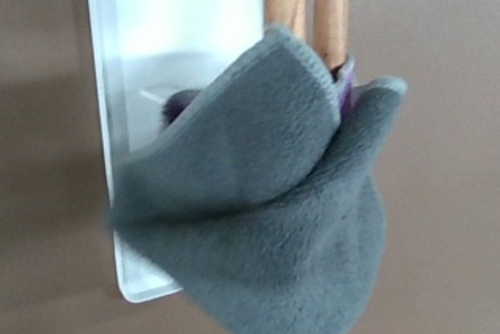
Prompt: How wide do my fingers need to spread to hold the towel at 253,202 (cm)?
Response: 11.9 centimeters

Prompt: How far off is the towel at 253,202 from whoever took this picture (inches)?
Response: 9.0 inches

